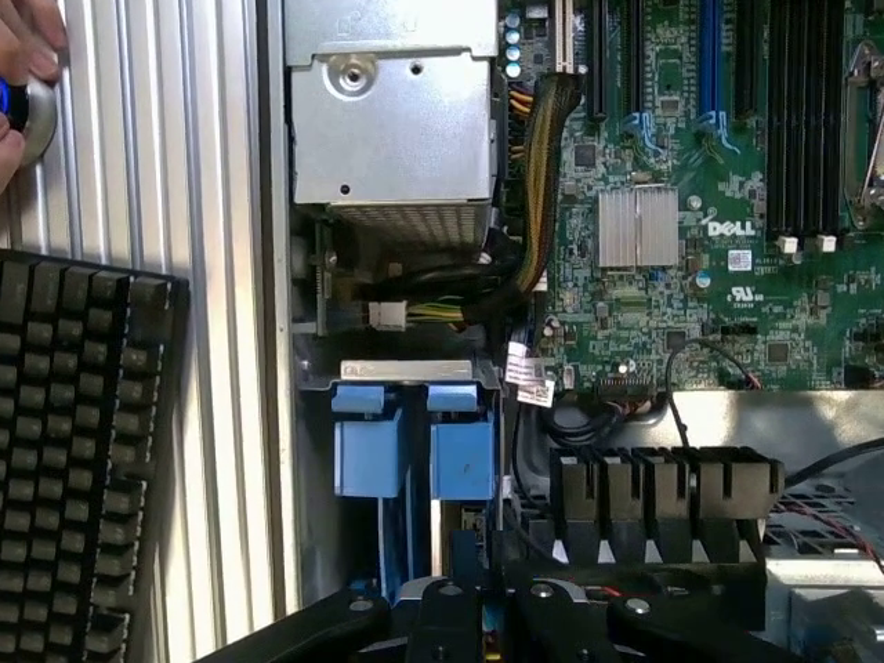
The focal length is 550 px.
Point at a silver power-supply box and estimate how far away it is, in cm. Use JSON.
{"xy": [391, 75], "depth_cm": 16.7}
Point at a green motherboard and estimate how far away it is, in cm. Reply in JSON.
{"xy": [796, 310], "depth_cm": 30.4}
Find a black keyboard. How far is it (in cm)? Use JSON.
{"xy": [90, 332], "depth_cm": 31.6}
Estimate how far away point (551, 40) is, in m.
0.30
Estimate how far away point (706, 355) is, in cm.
30.8
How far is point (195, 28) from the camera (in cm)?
33.7
